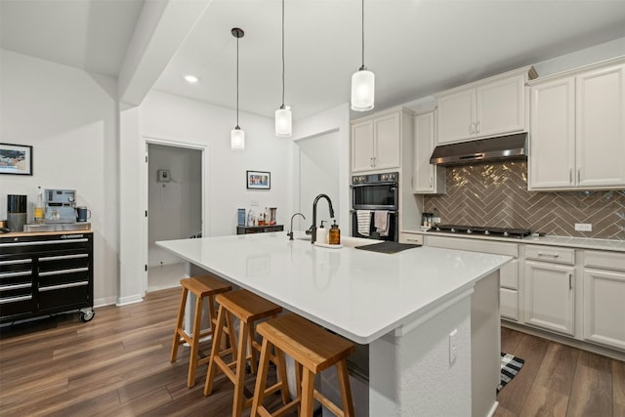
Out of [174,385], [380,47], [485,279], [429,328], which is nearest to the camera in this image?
[429,328]

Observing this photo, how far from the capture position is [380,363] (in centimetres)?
92

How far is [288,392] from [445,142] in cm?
301

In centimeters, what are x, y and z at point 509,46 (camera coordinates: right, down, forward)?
(183, -151, 266)

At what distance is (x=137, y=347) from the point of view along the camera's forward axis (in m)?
2.36

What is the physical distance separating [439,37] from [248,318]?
2754 millimetres

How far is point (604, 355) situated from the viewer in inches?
89.7

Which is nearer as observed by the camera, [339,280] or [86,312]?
[339,280]

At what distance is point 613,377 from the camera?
1987 mm

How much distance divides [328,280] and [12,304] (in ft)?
10.1

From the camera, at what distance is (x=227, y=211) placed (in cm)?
444

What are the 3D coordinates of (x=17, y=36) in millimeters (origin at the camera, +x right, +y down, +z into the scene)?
(-2689, -1564, 2605)

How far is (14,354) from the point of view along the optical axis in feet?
7.37

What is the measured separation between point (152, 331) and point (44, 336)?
0.92 meters

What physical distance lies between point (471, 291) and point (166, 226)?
5.61 metres

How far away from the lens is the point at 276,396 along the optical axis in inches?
68.1

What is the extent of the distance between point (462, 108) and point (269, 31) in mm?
2206

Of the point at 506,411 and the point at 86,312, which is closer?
the point at 506,411

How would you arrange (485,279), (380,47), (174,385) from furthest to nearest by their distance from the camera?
1. (380,47)
2. (174,385)
3. (485,279)

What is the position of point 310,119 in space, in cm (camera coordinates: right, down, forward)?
(-4, -150, 484)

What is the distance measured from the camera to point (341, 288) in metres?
1.04

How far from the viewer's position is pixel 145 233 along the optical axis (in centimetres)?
369

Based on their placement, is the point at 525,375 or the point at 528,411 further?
the point at 525,375
